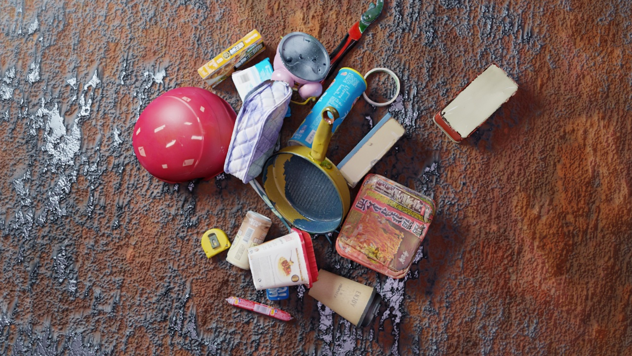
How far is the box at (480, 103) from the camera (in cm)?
97.5
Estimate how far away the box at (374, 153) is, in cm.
96.6
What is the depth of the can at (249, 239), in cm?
96.9
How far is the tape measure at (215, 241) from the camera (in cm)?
98.5
